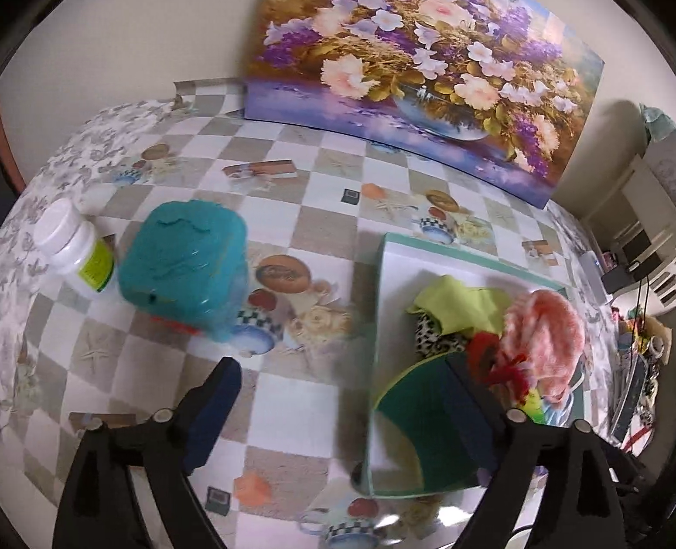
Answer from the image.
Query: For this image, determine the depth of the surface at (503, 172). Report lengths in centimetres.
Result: Maybe 39.1 cm.
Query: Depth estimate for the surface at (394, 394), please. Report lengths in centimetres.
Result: Maybe 16.1 cm.
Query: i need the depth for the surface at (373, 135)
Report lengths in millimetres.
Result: Close to 383 mm.
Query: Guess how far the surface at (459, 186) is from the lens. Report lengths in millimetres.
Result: Roughly 377 mm.
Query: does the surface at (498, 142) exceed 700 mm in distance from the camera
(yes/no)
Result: no
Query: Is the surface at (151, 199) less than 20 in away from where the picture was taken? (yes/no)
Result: yes
